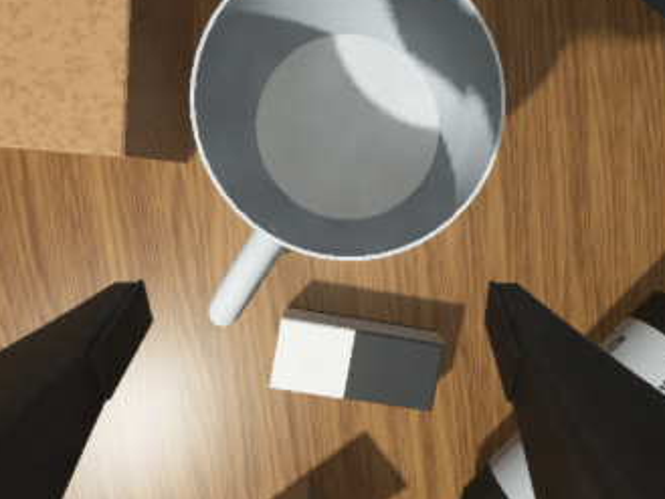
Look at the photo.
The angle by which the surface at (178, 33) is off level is 90°.
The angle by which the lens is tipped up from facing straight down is 7°.
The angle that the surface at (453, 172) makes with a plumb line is 5°.
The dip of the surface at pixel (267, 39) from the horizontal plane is 84°.
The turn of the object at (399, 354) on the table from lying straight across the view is 10°.
